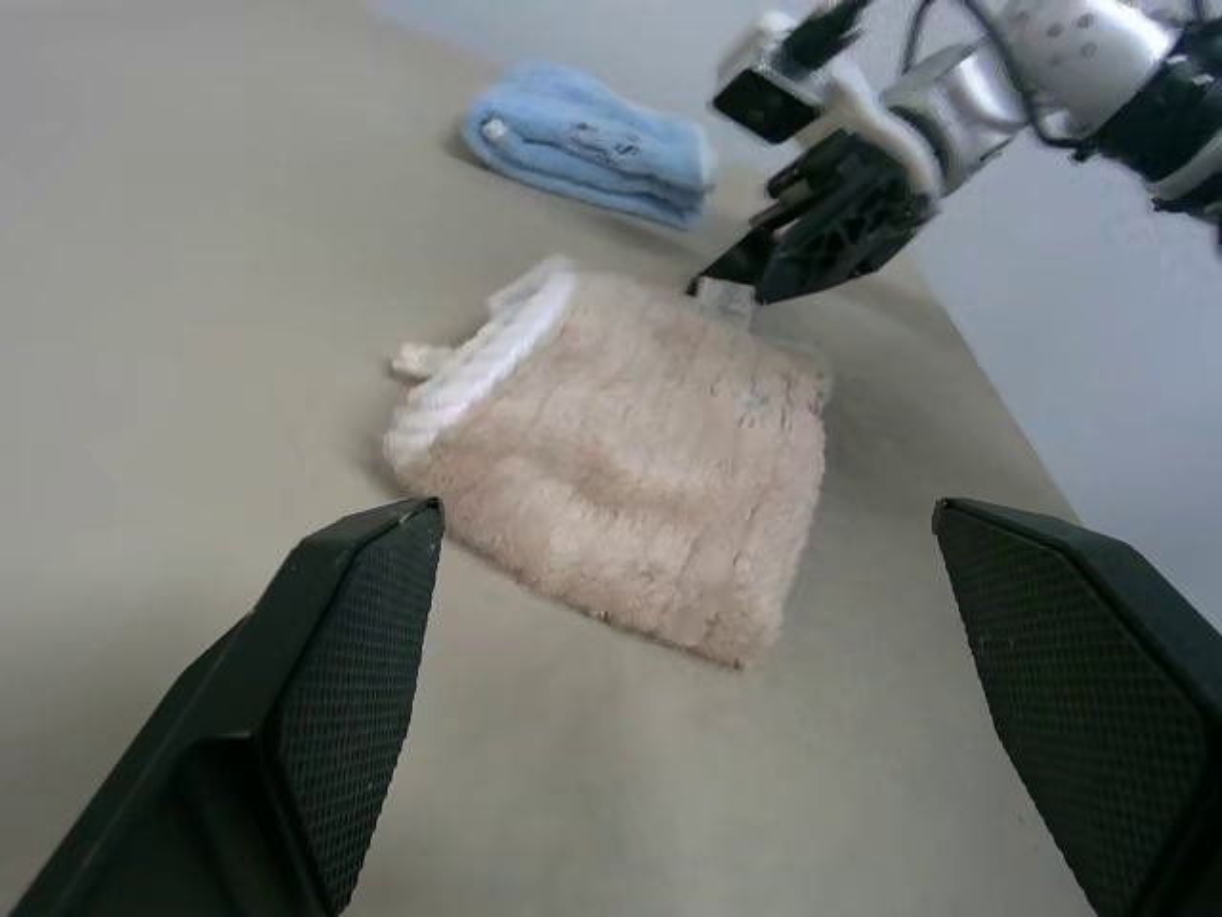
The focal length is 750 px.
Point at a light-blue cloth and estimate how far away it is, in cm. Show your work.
Location: (548, 125)
Endpoints: (476, 101), (709, 179)
Span in pixels = √((709 − 476)² + (179 − 101)²) = 246 px
True span ≈ 13.2 cm
Depth = focal length × true span / span in pixels = 750 × 13.2 / 246 = 40.2 cm
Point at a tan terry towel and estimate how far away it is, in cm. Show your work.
Location: (613, 440)
Endpoints: (399, 367), (810, 519)
Span in pixels = √((810 − 399)² + (519 − 367)²) = 438 px
True span ≈ 13.2 cm
Depth = focal length × true span / span in pixels = 750 × 13.2 / 438 = 22.6 cm
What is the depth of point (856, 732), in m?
0.187
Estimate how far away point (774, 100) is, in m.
0.313
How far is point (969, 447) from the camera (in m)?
0.337
